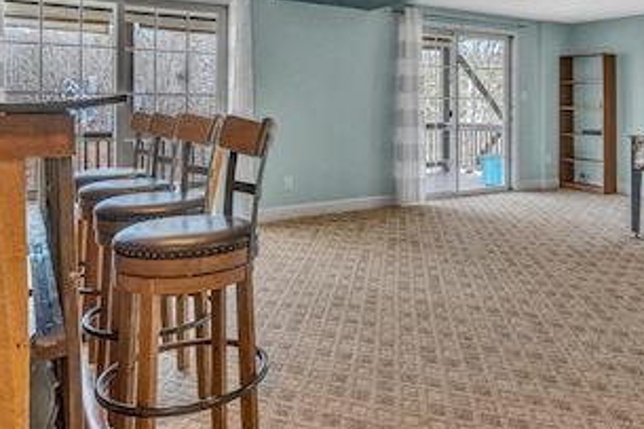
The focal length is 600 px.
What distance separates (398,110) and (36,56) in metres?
3.44

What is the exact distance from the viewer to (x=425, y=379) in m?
2.54

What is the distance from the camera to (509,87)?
7.55 metres

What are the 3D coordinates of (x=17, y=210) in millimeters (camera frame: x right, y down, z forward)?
(-506, -17, 1103)

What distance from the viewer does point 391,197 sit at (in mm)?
6701

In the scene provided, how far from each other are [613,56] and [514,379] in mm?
6250

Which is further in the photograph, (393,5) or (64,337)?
(393,5)

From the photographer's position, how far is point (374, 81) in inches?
253

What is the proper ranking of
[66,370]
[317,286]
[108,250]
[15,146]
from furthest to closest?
1. [317,286]
2. [108,250]
3. [66,370]
4. [15,146]

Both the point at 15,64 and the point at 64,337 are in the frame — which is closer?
the point at 64,337

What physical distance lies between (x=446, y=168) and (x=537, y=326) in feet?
16.2

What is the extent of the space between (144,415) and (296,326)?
62.3 inches

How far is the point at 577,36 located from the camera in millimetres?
7810

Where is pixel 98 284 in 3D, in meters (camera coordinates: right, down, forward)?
(-0.92, 0.27, 2.73)

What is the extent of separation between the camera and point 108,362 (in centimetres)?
236

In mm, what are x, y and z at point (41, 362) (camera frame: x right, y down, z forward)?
(-524, 271, 1277)

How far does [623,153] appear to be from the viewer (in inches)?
291

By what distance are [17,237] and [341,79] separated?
5.40 m

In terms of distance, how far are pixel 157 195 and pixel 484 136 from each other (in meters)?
6.44

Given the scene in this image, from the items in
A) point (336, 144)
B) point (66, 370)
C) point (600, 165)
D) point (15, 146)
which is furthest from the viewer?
point (600, 165)

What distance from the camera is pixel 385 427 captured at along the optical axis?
2.20m

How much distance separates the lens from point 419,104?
648 cm

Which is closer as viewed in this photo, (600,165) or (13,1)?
(13,1)
